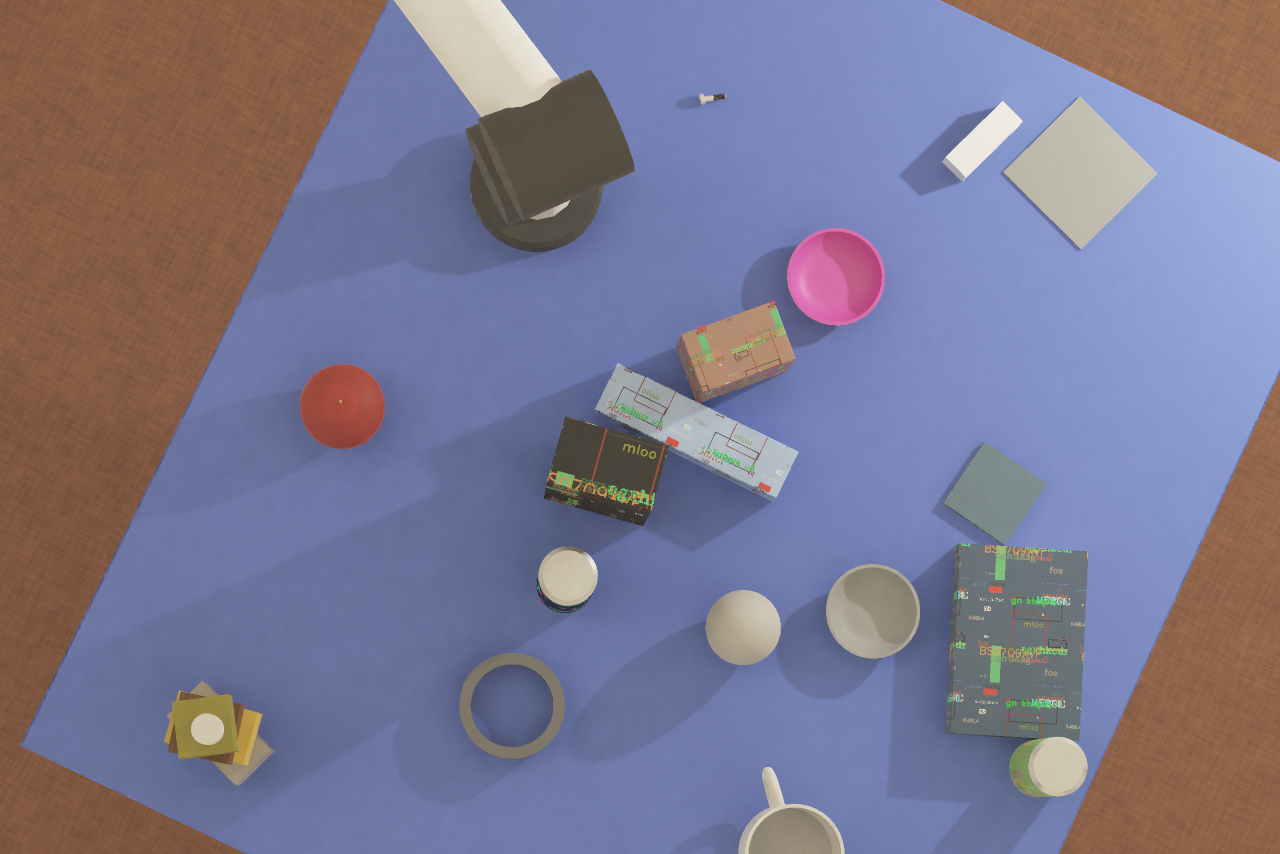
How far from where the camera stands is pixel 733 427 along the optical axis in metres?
3.50

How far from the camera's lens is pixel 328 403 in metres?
3.46

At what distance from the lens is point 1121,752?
444.5 centimetres

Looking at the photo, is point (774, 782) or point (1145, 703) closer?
point (774, 782)

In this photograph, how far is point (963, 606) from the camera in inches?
137.81

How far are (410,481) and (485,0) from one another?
528 mm

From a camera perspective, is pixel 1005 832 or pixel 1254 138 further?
pixel 1254 138

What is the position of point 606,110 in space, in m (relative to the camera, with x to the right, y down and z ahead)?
(-0.028, -0.262, 3.150)

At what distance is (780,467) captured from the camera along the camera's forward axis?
3.50 meters

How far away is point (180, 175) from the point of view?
4.47 meters

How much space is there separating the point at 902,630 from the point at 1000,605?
0.308ft

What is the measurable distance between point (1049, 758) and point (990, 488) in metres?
0.28

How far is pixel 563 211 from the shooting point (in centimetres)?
352.2

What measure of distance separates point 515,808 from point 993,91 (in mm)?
808

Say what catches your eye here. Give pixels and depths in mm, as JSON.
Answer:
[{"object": "box", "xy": [696, 432], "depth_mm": 3502}]

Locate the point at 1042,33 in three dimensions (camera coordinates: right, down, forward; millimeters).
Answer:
(479, -469, 4529)

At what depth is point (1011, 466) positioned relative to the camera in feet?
11.62
